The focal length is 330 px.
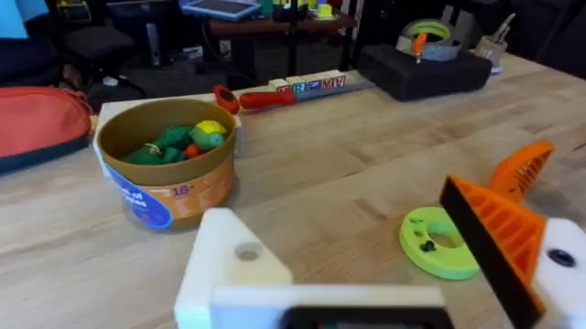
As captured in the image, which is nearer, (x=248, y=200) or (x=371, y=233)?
(x=371, y=233)

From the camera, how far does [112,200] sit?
1.332 feet

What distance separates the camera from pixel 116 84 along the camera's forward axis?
8.787 feet

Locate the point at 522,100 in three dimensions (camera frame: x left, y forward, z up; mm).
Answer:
(-479, 688, 138)

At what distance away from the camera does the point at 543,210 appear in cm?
42.6

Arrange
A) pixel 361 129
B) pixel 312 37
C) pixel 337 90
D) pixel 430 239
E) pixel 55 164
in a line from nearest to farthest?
pixel 430 239
pixel 55 164
pixel 361 129
pixel 337 90
pixel 312 37

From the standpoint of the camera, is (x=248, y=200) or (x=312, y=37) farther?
(x=312, y=37)

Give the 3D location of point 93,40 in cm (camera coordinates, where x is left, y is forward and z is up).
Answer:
(131.1, 222.2, 85.0)

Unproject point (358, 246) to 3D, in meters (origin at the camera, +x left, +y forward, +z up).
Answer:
(-0.075, 0.366, -0.086)

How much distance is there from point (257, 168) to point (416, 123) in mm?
305

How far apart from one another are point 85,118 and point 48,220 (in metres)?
0.167

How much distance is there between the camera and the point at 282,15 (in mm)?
1490

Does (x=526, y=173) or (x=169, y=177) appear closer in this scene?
(x=169, y=177)

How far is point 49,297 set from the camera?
0.303 meters

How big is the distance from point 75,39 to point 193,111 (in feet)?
7.741

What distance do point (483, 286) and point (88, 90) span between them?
9.771 feet

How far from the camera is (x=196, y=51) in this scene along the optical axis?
11.275 feet

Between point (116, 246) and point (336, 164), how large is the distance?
0.970 ft

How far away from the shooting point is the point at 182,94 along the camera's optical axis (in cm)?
269.2

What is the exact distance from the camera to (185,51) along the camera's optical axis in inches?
133.58

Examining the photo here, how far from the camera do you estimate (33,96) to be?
0.430m

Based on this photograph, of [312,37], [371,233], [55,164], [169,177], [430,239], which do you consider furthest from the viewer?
[312,37]

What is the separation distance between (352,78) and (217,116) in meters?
0.432
